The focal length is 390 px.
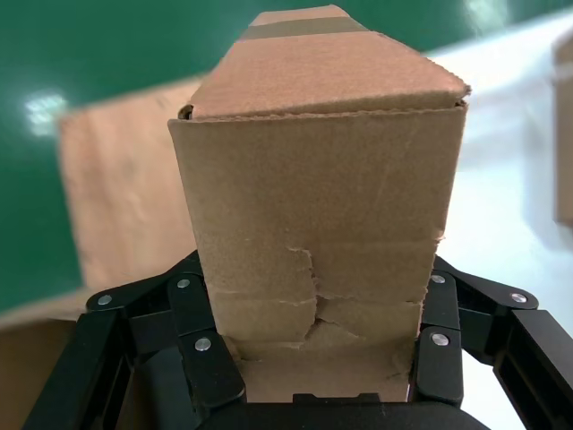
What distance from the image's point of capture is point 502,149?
0.49m

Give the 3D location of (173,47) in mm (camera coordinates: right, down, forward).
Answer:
(-161, -239, 555)

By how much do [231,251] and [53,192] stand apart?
57.2cm

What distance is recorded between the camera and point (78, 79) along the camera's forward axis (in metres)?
0.56

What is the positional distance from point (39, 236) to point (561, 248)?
0.70 m

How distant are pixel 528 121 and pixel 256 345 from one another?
1.697 feet

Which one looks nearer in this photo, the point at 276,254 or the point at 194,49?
the point at 276,254

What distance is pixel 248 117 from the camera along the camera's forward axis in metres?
0.07

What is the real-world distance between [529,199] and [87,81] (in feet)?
2.03

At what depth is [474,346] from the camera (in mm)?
121

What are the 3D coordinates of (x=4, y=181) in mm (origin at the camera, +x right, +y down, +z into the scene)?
(-409, -49, 560)

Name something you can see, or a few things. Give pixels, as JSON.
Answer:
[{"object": "box", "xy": [321, 178]}]

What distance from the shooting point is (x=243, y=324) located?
95 millimetres

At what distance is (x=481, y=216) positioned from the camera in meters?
0.49

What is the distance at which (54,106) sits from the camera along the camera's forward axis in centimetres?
55.9

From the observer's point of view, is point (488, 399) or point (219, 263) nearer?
point (219, 263)

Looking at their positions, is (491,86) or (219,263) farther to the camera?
(491,86)

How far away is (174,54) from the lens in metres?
0.55
